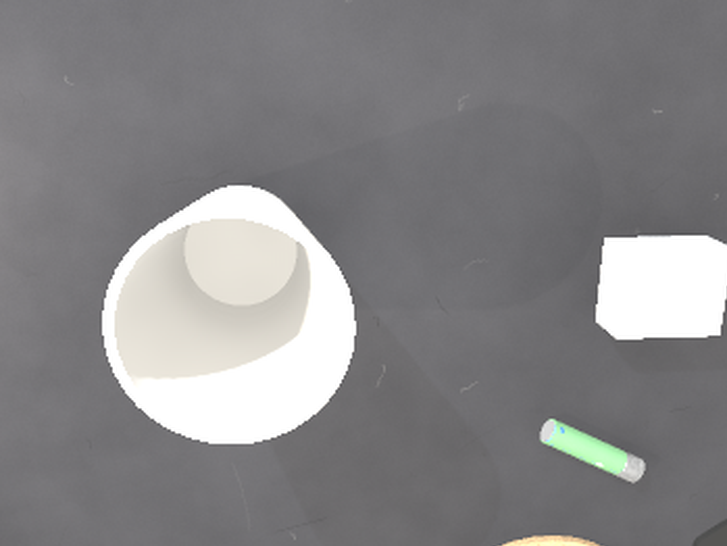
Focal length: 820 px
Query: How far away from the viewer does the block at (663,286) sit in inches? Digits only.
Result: 12.2
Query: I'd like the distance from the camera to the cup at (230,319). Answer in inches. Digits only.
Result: 11.7
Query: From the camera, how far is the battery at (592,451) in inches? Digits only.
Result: 13.3
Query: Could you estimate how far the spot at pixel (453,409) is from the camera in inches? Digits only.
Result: 13.3
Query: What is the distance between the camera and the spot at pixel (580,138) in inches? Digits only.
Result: 12.3
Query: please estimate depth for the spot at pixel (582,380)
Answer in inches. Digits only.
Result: 13.4
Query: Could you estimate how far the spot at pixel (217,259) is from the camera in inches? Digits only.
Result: 12.0
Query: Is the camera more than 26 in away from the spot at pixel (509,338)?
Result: Nope
